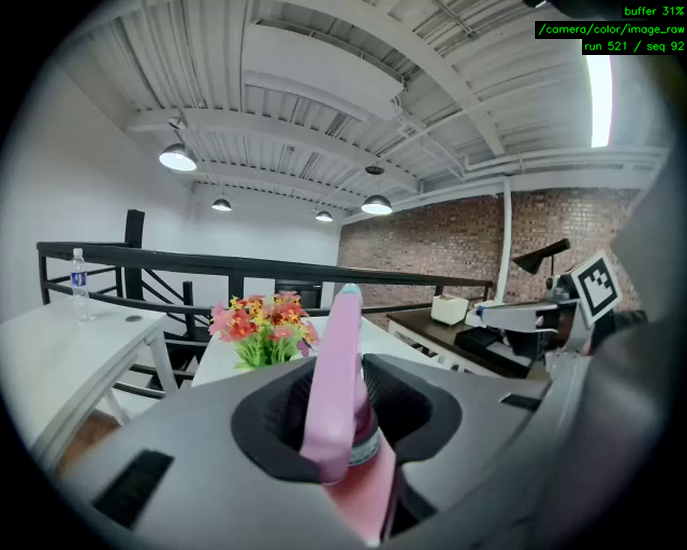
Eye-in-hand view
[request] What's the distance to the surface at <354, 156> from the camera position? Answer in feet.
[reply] That's 7.8 feet.
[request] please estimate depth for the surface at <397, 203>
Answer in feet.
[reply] Close to 11.9 feet.
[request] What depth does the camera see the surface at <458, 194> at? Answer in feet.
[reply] Looks like 7.9 feet.
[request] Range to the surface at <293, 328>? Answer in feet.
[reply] Around 0.8 feet.
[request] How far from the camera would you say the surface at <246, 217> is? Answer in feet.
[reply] The depth is 14.2 feet.
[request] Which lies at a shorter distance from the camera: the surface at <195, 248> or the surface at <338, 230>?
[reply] That's the surface at <195, 248>.
